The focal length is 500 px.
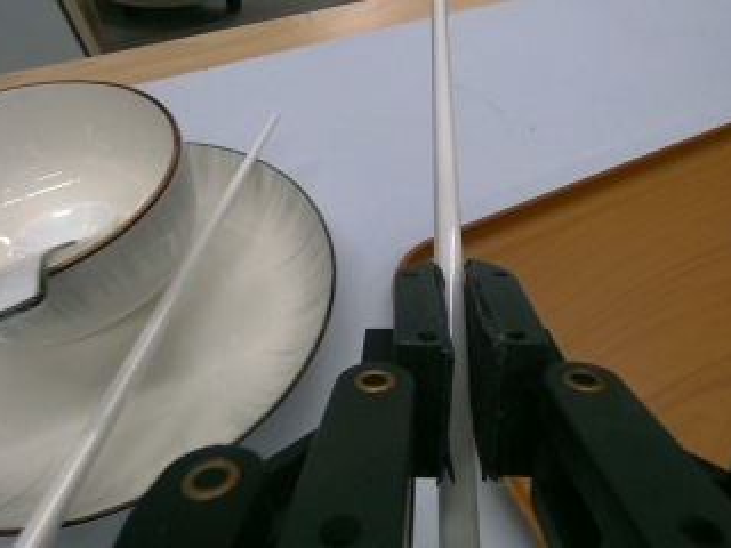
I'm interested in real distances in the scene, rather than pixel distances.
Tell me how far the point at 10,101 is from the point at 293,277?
135mm

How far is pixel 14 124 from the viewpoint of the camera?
0.21m

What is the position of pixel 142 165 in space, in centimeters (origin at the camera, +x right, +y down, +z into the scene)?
(-9.5, -4.6, 21.9)

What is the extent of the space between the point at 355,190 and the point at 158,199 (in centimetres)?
12.5

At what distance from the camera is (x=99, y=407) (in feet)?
0.62

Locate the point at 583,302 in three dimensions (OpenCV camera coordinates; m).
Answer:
(0.100, 0.013, 0.221)

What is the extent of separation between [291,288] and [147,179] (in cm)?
7.8

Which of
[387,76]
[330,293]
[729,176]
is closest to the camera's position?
[330,293]

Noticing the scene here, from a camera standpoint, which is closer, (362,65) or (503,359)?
(503,359)

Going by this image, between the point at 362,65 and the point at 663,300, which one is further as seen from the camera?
the point at 362,65

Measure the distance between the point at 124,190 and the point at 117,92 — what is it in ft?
0.14

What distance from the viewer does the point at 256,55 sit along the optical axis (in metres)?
0.39

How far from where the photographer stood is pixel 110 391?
19.1cm

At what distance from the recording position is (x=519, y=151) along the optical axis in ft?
0.96

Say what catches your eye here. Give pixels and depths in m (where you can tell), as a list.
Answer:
- white chopstick [442,149]
- white bowl [55,172]: 0.224 m
- white plate [261,300]: 0.224 m
- spoon [14,288]: 0.130 m

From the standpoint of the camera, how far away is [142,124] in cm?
21.1

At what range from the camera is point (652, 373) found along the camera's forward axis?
19.8 centimetres

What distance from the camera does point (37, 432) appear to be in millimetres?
192
